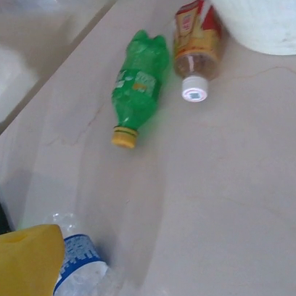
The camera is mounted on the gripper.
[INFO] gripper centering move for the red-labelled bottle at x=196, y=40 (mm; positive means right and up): (2, 23)
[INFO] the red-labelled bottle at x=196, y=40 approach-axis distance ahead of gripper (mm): 288
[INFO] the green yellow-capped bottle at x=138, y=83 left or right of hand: left
